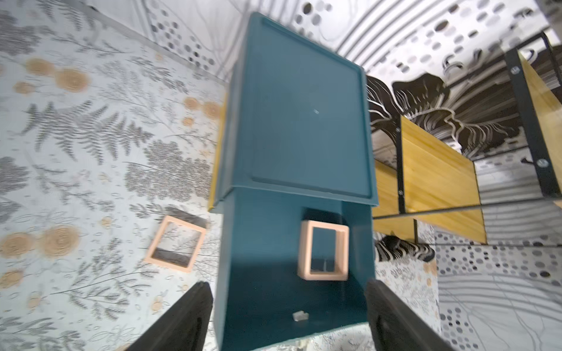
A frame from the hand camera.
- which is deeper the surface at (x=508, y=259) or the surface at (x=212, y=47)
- the surface at (x=508, y=259)
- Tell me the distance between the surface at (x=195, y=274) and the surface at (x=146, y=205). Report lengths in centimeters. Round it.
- 14 centimeters
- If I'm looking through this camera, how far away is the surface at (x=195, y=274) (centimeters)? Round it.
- 35 centimeters
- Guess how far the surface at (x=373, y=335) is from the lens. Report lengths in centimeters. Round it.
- 9 centimeters
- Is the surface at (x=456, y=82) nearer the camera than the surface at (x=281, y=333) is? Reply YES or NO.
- NO
